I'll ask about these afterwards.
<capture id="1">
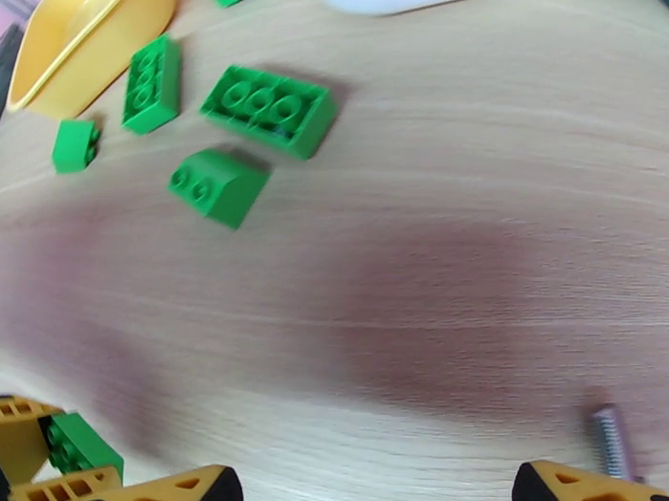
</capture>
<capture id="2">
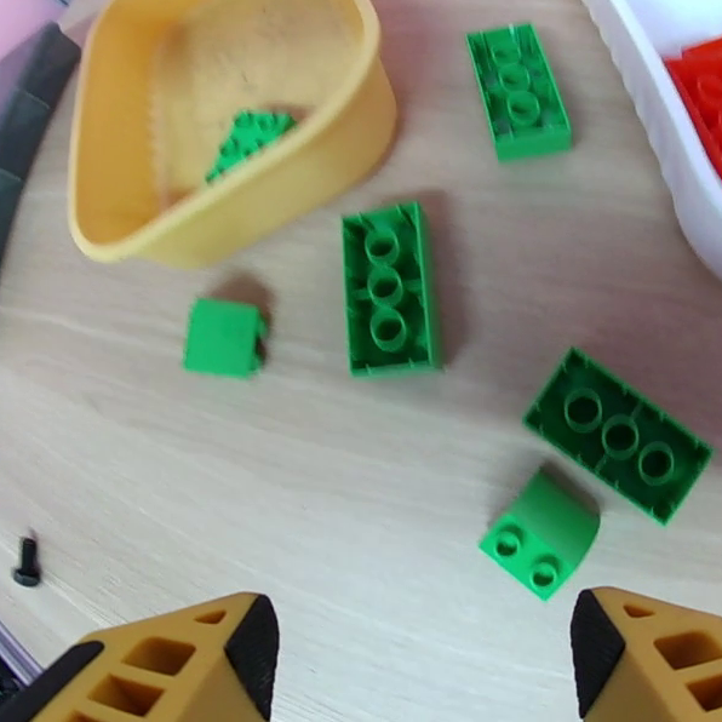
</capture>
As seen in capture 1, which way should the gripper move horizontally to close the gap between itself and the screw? right
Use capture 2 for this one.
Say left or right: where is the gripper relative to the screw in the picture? right
